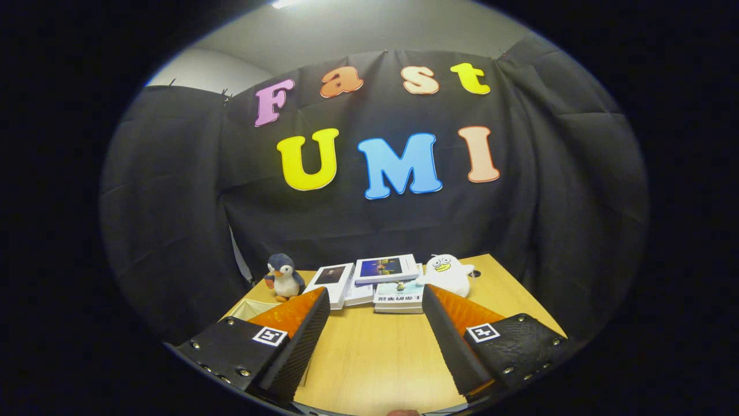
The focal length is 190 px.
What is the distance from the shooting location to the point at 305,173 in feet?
2.864

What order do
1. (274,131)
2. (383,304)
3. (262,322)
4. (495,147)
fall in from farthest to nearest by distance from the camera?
1. (274,131)
2. (495,147)
3. (383,304)
4. (262,322)

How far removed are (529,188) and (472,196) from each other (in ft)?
1.048

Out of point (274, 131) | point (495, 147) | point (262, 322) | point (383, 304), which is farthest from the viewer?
point (274, 131)

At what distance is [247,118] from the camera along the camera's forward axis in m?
0.817

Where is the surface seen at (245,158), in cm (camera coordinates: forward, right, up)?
(87.2, -75.2, 38.4)

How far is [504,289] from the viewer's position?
48.5 cm

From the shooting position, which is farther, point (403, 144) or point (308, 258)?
point (308, 258)

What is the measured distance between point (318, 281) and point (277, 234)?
0.480m

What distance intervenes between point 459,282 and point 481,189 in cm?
52.9

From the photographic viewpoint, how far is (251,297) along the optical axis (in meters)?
0.658

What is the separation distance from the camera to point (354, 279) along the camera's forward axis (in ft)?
2.038

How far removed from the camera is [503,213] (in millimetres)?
783

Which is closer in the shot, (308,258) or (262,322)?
(262,322)

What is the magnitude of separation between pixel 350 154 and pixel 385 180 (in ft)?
0.714

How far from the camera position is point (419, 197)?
2.762ft

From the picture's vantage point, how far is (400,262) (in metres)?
0.687

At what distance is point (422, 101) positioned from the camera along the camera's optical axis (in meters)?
0.727

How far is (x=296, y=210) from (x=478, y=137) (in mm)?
991

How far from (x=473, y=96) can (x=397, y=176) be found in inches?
25.47

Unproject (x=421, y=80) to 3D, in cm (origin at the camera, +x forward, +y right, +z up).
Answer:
(69.6, 23.7, 77.7)

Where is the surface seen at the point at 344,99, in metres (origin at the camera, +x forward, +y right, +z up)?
(0.767, -0.151, 0.663)

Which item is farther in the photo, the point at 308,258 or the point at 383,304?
the point at 308,258
